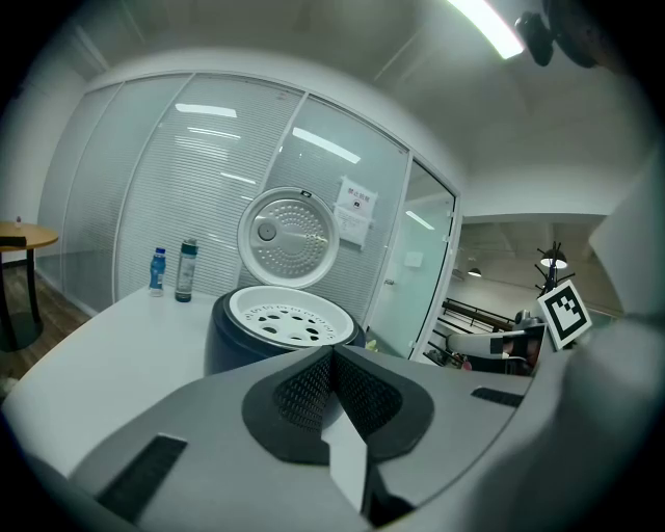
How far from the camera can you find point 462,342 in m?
0.15

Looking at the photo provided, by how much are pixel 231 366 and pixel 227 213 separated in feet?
3.44

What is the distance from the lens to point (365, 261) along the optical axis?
1.29m

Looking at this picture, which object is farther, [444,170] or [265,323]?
[444,170]

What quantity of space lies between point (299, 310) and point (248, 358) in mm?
208

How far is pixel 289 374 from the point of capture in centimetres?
6.8

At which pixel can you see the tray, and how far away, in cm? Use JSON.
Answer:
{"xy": [280, 316], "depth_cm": 30.5}

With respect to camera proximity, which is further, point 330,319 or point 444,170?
point 444,170

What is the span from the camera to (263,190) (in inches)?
37.49

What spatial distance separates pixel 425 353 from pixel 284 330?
7.736 feet

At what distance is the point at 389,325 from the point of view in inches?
85.17

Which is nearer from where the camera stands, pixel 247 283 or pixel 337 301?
pixel 247 283

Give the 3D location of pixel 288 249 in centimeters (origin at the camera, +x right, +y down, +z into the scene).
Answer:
(-11.0, -4.6, 39.9)

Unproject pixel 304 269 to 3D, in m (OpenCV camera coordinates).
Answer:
(-0.071, 0.006, 0.428)

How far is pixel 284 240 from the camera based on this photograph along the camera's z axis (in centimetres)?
39.1

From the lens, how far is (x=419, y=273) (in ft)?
6.33

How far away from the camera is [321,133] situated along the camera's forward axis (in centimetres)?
101.0

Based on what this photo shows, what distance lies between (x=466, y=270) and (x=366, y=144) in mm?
4852
